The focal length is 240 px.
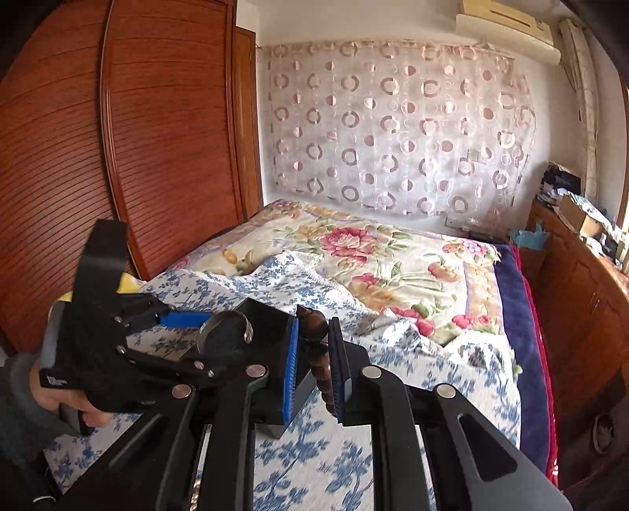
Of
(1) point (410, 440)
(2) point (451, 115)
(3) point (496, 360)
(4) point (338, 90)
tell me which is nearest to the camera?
(1) point (410, 440)

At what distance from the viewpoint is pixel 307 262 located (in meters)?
0.984

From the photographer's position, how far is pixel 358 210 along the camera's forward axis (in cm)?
207.3

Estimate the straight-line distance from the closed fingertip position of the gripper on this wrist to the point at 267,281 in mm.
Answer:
720

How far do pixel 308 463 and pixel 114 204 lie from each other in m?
0.985

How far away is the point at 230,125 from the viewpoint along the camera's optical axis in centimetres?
109.3

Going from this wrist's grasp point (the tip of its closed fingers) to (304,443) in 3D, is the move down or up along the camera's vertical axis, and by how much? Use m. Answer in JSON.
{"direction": "down", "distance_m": 0.147}

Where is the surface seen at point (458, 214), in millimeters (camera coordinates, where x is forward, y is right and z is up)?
(1677, 1180, 415)

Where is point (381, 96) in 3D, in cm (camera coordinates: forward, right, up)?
(148.2, 52.2, 129.6)

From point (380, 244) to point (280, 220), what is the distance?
536mm

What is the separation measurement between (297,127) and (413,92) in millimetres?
1041

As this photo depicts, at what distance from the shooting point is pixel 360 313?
719 millimetres

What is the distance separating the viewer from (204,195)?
1099 mm

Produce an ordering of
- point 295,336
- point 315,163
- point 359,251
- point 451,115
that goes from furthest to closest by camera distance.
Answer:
point 315,163 → point 451,115 → point 359,251 → point 295,336

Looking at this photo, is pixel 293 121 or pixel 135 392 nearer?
pixel 135 392

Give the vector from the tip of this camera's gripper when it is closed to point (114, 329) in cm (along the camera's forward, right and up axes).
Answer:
(0.9, -15.8, -1.4)

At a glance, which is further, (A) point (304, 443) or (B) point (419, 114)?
(B) point (419, 114)

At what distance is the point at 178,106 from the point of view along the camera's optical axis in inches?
30.58

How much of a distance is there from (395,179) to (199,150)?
147.1cm

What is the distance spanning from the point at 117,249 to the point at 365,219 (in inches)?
52.43

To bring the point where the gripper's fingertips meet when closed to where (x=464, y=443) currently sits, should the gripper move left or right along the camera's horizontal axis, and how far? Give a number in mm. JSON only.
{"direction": "right", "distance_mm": 40}

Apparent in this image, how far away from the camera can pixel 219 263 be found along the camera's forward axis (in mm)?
894

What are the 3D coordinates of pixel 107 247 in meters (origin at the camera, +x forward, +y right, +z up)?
(0.091, -0.106, 0.009)

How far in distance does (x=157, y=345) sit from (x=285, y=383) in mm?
334

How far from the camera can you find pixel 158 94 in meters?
0.655

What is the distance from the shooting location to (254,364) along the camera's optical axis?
0.269ft
